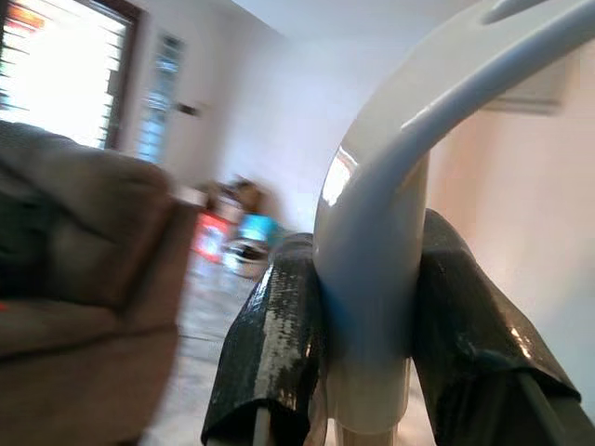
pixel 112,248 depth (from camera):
92 centimeters.
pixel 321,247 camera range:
7 centimeters.
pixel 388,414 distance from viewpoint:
9 centimeters.
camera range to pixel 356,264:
7 centimeters.
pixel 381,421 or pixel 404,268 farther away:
Pixel 381,421.
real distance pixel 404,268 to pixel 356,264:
1 centimeter.
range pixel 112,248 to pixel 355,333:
96 centimeters.
